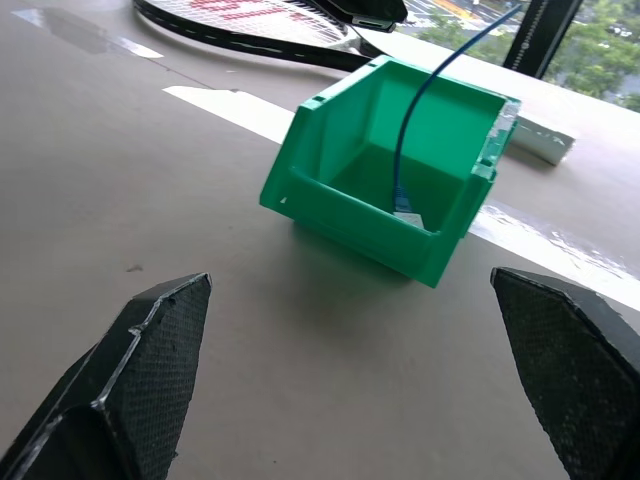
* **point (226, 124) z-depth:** 14.2 in
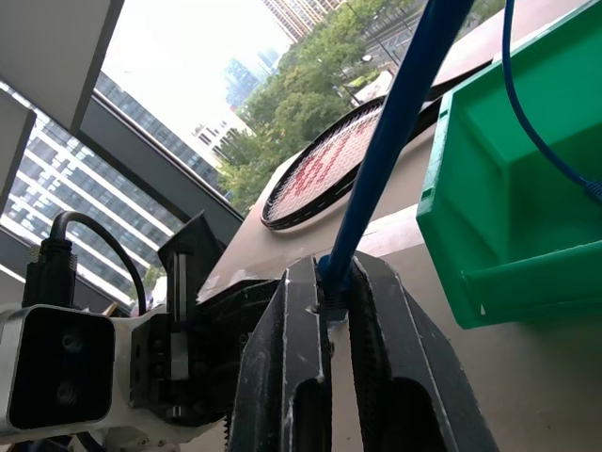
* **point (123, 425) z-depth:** 6.6 in
